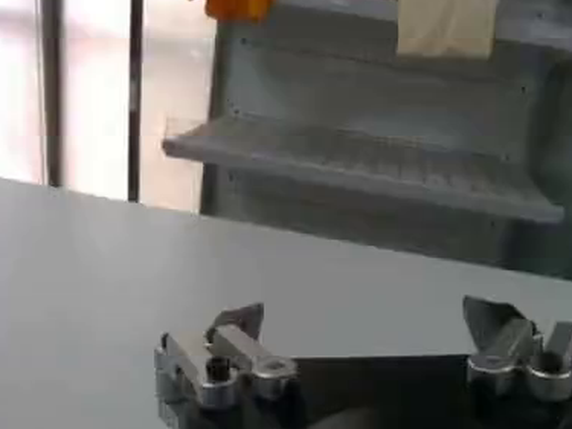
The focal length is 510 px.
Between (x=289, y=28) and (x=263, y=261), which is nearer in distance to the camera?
(x=263, y=261)

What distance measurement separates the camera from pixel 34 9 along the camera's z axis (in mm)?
1873

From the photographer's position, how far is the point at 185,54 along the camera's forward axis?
1.725 m

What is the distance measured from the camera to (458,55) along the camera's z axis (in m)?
0.991

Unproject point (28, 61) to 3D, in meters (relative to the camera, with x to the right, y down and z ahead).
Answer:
(-0.921, -0.551, 1.946)

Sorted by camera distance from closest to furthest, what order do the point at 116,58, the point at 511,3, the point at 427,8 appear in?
the point at 427,8 → the point at 511,3 → the point at 116,58

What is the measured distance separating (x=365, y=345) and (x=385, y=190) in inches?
29.11

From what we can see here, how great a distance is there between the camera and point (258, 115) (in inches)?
59.67

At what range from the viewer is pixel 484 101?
4.413 ft

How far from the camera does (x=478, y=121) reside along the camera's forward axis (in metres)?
1.367

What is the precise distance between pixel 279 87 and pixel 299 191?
1.016 feet

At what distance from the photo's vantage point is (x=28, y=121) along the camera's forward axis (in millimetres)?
2026

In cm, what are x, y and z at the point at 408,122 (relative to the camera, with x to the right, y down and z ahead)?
(35.2, -26.3, 141.8)

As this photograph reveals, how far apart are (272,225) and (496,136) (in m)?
0.719

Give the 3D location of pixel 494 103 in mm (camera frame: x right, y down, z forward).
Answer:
(582, -311, 1339)

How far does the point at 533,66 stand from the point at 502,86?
0.094 meters

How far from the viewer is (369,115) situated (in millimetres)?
1436

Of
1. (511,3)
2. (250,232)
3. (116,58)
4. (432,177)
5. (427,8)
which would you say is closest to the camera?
(250,232)

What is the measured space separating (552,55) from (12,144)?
6.341 ft

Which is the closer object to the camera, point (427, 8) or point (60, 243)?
point (60, 243)

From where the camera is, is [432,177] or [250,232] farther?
[432,177]

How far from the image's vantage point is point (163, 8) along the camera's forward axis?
170.5 centimetres

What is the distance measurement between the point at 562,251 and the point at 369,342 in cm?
85.3
